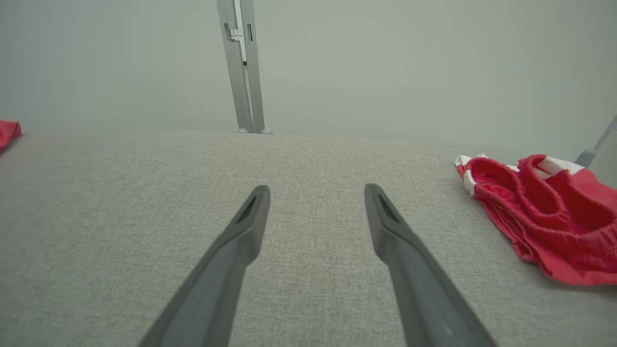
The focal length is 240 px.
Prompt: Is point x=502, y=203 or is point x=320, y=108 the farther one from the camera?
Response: Point x=320, y=108.

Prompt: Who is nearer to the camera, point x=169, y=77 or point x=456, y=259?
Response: Point x=456, y=259.

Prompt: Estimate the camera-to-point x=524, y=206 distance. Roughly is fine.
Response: 20 cm.

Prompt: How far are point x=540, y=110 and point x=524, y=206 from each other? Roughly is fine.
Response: 62 cm.

